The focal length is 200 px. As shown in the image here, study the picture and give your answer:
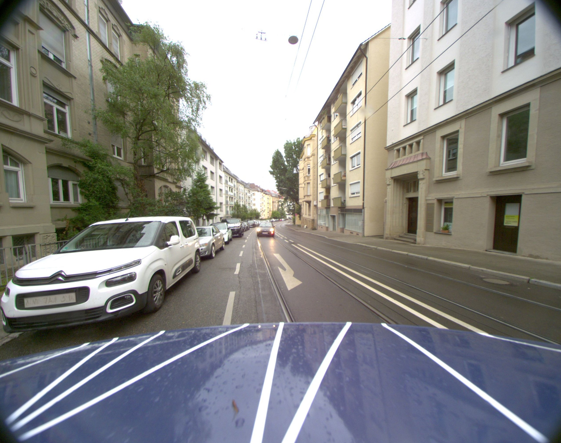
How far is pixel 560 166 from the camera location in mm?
6137

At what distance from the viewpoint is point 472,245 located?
8.52 meters

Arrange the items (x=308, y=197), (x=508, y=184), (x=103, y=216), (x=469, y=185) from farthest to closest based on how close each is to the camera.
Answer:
(x=308, y=197)
(x=103, y=216)
(x=469, y=185)
(x=508, y=184)

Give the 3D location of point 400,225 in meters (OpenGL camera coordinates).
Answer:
(8.09, -0.25, -13.28)

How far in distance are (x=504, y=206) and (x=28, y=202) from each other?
58.9 ft

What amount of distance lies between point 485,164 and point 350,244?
743cm

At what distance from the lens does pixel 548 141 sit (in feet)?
20.9

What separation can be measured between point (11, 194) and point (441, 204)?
1797cm

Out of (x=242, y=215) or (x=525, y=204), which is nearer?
(x=525, y=204)

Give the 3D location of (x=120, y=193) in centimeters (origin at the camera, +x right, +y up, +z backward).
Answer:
(-1121, 192, -1402)

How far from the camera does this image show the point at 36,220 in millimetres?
7489

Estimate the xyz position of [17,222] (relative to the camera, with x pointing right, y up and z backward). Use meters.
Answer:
(-9.02, -0.04, -6.91)

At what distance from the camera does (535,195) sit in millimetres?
6596

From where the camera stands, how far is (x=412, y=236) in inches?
500

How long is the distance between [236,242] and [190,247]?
1005 centimetres

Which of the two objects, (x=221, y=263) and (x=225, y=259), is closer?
(x=221, y=263)

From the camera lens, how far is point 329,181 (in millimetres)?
25322

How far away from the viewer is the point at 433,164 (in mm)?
10370

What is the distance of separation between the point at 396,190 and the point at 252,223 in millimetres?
36826

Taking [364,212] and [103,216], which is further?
[364,212]

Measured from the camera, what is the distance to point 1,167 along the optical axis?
6699 mm

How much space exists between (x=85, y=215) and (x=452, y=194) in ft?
61.6

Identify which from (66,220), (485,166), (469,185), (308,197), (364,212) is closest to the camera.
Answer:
(485,166)
